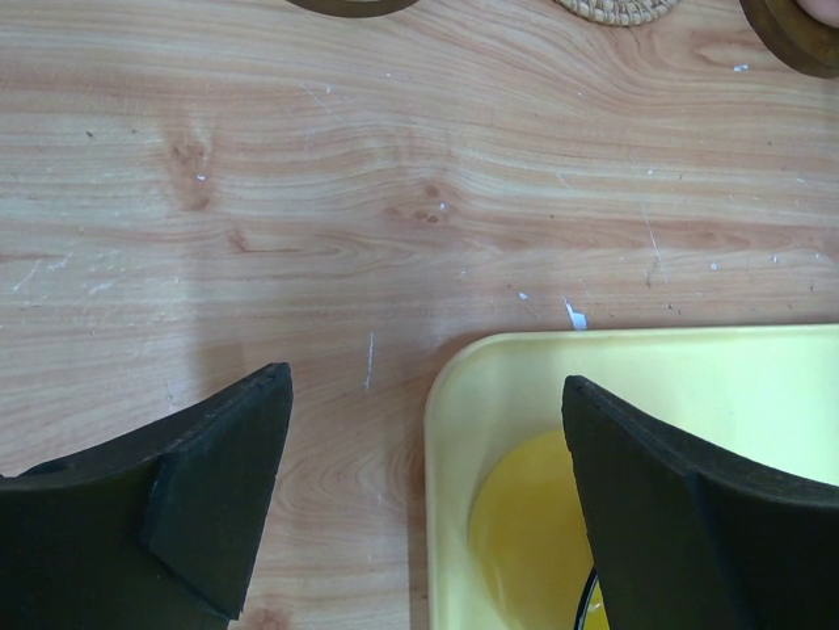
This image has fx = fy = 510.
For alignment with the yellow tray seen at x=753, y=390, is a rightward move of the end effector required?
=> yes
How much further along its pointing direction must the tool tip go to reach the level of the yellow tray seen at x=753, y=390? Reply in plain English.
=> To be level with the yellow tray seen at x=753, y=390, the gripper must still advance 0.056 m.
